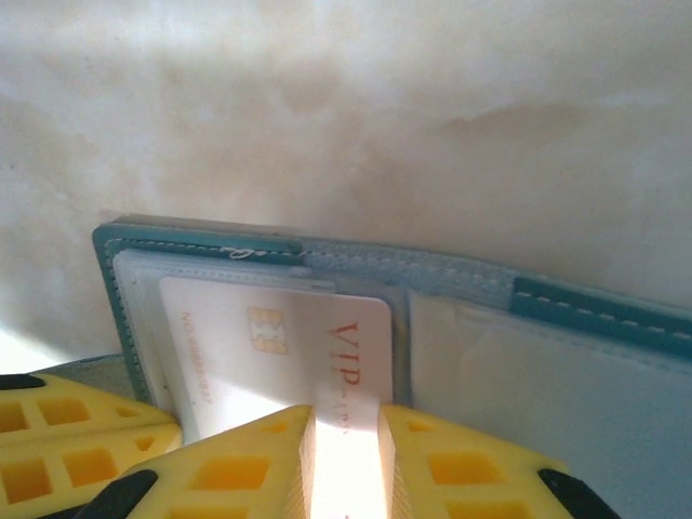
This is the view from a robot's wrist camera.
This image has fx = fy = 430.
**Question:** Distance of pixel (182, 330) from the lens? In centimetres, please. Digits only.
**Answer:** 10

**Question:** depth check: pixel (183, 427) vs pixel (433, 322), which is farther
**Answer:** pixel (183, 427)

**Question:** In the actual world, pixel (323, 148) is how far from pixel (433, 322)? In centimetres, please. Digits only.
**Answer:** 4

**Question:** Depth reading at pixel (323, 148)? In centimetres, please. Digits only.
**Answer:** 8

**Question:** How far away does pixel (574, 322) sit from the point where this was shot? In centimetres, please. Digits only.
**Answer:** 7

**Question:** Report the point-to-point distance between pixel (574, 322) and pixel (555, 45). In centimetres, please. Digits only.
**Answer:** 4

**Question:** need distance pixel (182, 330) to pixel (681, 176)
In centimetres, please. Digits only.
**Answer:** 10

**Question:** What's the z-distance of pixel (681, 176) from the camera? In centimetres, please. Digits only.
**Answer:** 6

